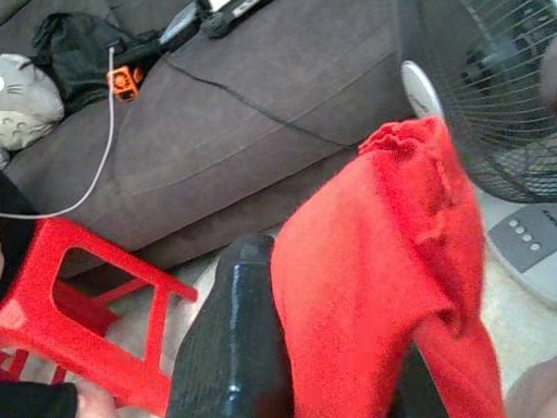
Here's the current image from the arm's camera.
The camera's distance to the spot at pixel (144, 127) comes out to 87.5 centimeters.
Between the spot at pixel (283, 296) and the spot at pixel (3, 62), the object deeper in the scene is the spot at pixel (3, 62).
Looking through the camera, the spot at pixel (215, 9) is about 93.7 centimeters away.
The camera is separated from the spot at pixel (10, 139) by 114.3 centimeters.
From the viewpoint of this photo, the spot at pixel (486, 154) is 51.7 centimeters away.
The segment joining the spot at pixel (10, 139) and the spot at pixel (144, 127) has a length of 52.7 centimeters.
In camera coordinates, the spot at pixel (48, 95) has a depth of 110.7 centimeters.
